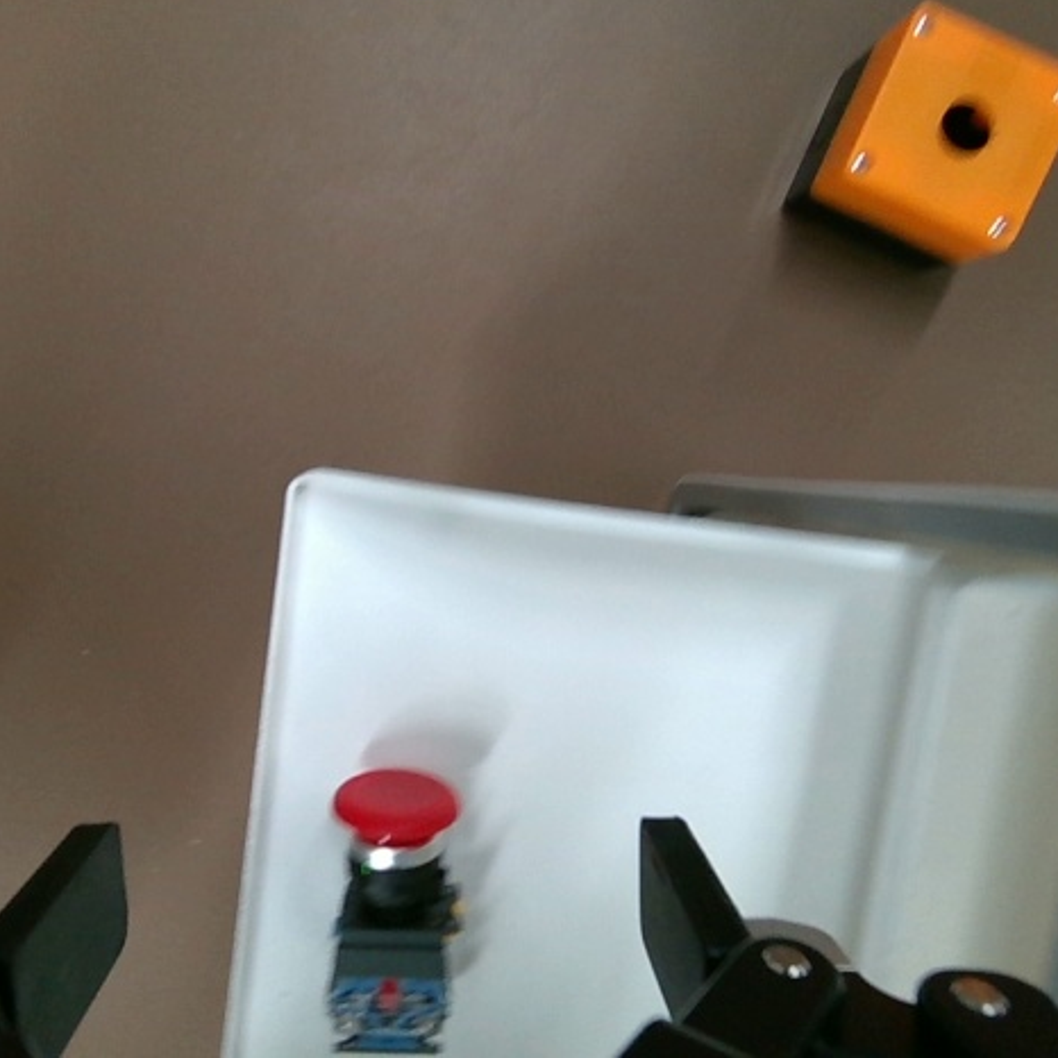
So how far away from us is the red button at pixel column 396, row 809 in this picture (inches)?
About 9.9 inches
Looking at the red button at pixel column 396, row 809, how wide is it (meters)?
About 0.036 meters
